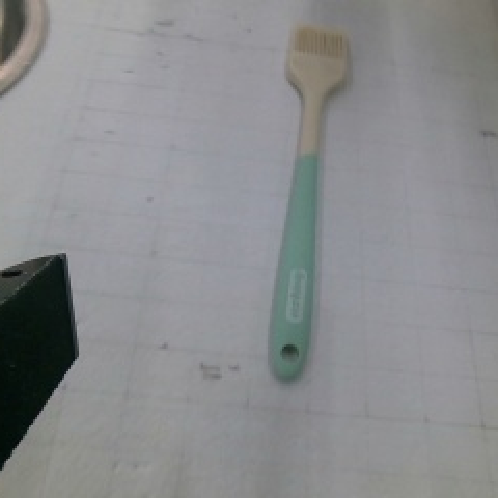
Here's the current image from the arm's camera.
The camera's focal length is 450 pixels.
- How wide is the green handle at x=295, y=274 from the gripper's point of view?
- About 0.6 inches
- Depth reading at the green handle at x=295, y=274?
- About 7.8 inches
